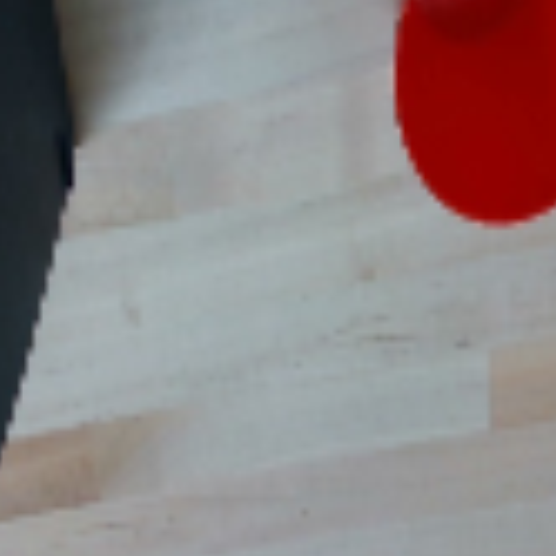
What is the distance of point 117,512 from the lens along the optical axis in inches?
16.80

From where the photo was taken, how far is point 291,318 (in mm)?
383

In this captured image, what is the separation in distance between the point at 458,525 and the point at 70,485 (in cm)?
19.8

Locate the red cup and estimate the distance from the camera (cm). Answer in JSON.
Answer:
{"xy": [512, 43], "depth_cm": 30.7}

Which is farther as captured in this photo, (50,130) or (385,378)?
(385,378)

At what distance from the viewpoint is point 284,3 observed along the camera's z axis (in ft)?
1.072

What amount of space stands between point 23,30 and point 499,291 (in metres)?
0.220

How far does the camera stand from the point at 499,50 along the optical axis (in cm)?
30.9

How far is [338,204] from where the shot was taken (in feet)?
1.179

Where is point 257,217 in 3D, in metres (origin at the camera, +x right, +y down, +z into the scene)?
(-0.009, -0.020, 0.363)

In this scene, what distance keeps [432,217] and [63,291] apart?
16.6cm

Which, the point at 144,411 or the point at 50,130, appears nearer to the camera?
the point at 50,130

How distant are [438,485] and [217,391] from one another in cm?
11.8

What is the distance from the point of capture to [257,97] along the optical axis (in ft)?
1.120

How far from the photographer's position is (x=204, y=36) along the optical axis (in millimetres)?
332

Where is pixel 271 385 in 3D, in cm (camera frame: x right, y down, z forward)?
(-0.3, 3.9, 39.7)

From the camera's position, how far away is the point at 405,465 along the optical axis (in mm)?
414
